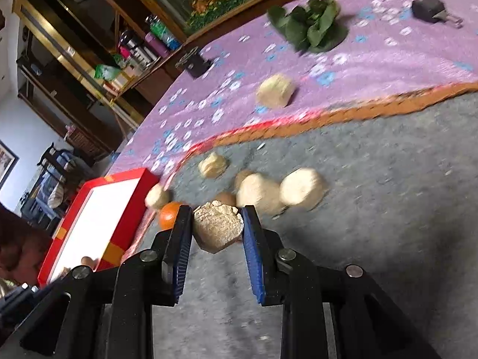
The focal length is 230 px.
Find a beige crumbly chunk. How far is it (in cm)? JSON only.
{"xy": [217, 225], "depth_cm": 11.4}
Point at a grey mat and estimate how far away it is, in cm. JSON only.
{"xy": [395, 213], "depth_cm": 10.6}
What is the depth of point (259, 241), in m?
0.09
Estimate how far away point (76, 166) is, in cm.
297.5
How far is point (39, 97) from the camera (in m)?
3.60
